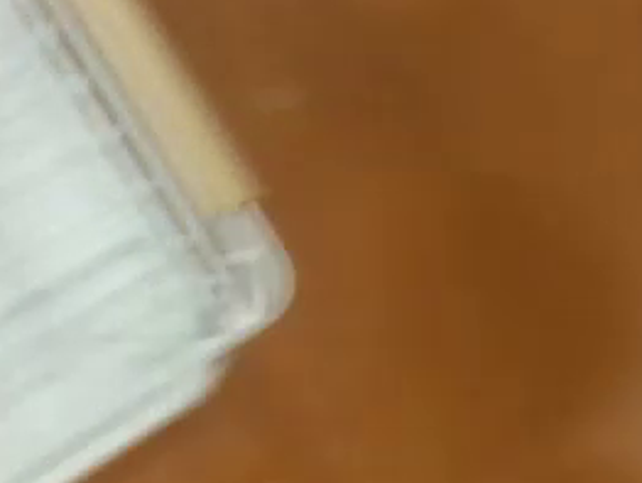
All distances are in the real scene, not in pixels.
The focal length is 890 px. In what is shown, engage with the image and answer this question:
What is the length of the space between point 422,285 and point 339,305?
41 millimetres

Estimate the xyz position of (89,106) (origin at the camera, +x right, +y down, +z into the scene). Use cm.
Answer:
(-9.9, -5.9, 37.3)

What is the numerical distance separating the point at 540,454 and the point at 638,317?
3.62 inches

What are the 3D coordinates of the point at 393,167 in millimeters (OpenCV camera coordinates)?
(33, -34, 406)

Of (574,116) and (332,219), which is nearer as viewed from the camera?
(332,219)

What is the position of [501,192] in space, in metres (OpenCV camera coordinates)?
(0.086, -0.024, 0.421)

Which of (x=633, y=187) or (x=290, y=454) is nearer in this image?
(x=290, y=454)

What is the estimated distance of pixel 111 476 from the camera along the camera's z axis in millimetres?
331

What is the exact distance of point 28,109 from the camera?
36.4cm

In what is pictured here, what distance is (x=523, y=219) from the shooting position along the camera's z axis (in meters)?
0.421

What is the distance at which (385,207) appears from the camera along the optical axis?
0.400 metres

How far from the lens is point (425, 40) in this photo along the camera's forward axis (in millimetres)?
431

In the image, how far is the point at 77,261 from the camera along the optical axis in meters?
0.352

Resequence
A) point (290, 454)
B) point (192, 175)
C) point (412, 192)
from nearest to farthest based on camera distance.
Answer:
point (192, 175) → point (290, 454) → point (412, 192)

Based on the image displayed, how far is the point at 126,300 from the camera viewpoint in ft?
1.159

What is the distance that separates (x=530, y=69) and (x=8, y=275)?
0.275 metres

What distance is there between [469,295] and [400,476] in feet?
0.292

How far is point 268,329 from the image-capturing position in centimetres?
36.7

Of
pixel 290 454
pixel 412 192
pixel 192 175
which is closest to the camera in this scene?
pixel 192 175

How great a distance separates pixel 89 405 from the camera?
33.6 cm

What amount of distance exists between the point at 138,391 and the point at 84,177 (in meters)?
0.092

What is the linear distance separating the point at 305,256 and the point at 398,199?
53mm

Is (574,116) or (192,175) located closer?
(192,175)
